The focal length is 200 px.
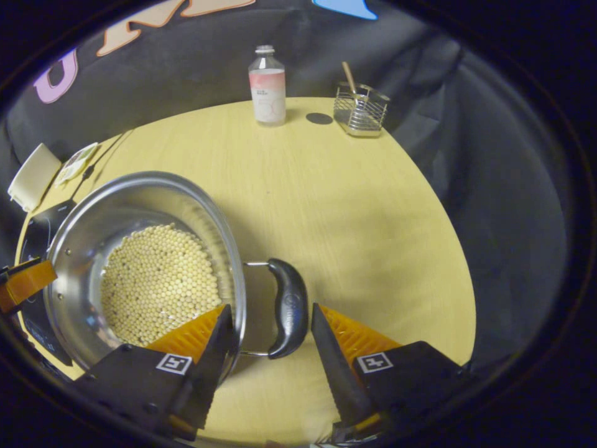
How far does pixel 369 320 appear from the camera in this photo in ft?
0.601

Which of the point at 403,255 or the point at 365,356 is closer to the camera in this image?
the point at 365,356

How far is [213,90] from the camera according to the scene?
363 mm

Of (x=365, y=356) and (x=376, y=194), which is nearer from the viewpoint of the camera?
(x=365, y=356)

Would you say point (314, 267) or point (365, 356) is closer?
point (365, 356)

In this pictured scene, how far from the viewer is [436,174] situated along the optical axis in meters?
0.639

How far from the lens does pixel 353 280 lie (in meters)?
0.206

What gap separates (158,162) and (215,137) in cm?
12.3

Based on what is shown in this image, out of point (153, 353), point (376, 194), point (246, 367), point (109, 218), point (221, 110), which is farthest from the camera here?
point (221, 110)

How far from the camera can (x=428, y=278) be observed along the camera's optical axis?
0.212 m

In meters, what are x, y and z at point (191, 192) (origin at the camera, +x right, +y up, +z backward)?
(-0.093, 0.032, -0.156)

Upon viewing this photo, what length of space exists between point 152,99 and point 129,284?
1.660 feet

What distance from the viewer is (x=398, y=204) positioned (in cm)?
26.9

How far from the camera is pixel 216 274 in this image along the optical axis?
0.196m

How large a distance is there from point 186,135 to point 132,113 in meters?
0.253

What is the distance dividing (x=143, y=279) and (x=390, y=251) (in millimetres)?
308

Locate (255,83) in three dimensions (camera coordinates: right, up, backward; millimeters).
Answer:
(-63, 273, -255)

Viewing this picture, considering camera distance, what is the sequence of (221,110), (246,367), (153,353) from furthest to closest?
(221,110) > (246,367) > (153,353)

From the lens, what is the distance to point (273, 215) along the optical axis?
9.53 inches

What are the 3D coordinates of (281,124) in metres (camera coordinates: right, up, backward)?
(-0.028, 0.225, -0.350)

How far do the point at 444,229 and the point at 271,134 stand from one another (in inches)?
13.85

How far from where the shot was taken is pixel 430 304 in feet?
0.636

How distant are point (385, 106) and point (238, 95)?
36.0 cm
